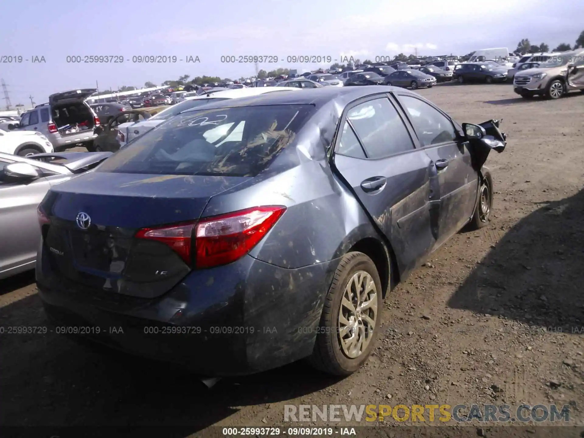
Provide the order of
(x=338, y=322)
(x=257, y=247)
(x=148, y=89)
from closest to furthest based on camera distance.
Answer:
(x=257, y=247) → (x=338, y=322) → (x=148, y=89)

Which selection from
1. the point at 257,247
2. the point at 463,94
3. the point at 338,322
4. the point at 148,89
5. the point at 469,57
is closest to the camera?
the point at 257,247

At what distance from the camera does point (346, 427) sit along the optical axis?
2.57m

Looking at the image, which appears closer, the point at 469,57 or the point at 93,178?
the point at 93,178

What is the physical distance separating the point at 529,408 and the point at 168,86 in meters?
67.1

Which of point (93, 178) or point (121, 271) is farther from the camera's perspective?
point (93, 178)

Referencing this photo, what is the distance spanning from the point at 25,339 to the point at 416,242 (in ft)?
10.1

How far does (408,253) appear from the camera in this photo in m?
3.45

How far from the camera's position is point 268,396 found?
2.85 metres

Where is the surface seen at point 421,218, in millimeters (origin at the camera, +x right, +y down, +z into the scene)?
(983, -1, 3625)

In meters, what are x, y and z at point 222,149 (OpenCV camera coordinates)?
(-0.42, -0.42, 2.88)

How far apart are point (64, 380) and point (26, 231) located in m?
1.97

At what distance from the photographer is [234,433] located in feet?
8.43

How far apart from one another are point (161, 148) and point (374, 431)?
2.16 m

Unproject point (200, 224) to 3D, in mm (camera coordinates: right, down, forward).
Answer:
(-429, 26, 2229)

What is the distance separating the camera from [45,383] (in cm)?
309

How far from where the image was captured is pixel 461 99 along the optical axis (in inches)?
872

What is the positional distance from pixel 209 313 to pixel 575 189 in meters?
5.83

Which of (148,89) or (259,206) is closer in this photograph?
(259,206)

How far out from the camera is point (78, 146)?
16.0 metres

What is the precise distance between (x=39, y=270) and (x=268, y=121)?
1.66 m

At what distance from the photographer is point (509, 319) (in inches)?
136

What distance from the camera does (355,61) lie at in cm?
6788
